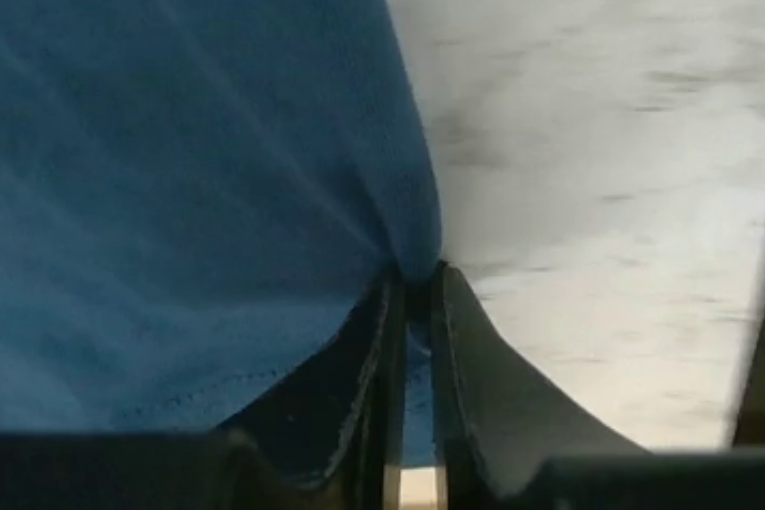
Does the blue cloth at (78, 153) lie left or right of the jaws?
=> Left
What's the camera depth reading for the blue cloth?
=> 12.6 centimetres
